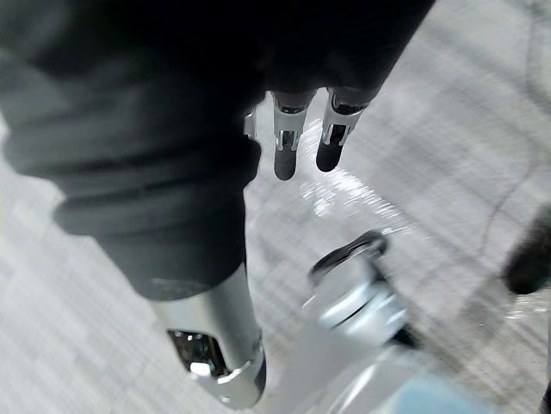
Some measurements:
Operator: Please determine how far apart the spot at (526, 305) and the spot at (26, 375) are. I need it in cm. Round it. Use a full sentence.
Robot: Going straight from the spot at (526, 305) to the spot at (26, 375) covers 135 centimeters.
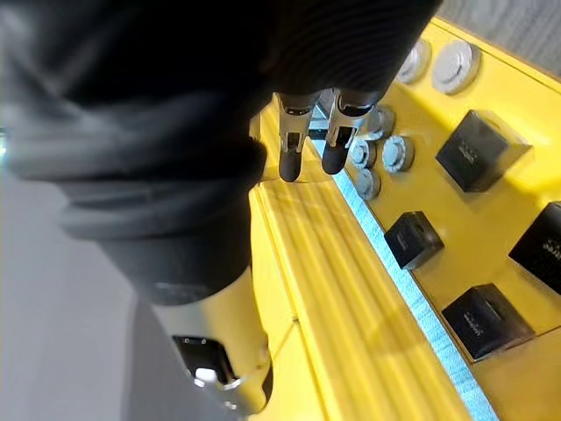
Operator: Please determine how far apart the spot at (533, 52) and the spot at (131, 250) are. I need it in cm. Round it. Use a full sentence.
Robot: Going straight from the spot at (533, 52) to the spot at (131, 250) covers 78 centimeters.
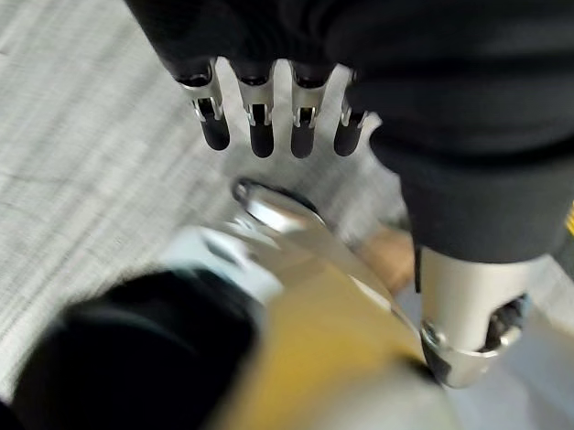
Operator: Please determine how far apart the spot at (485, 212) and the spot at (97, 185) are. I need it in cm. Round it. Use a full sentence.
Robot: Going straight from the spot at (485, 212) to the spot at (97, 185) covers 61 centimeters.
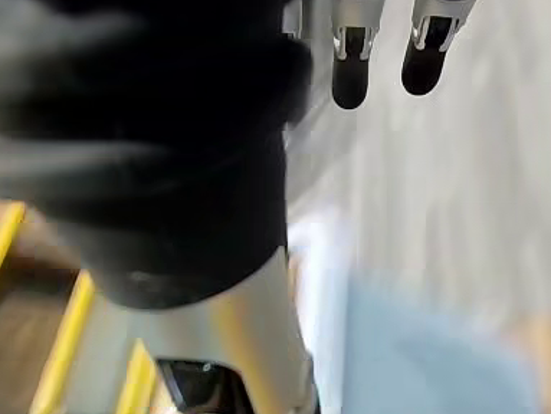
Operator: Please determine how far apart the spot at (146, 206) and the spot at (524, 293) are. I need it in cm. Round it. Use a full sentence.
Robot: Going straight from the spot at (146, 206) to the spot at (524, 293) covers 67 centimeters.
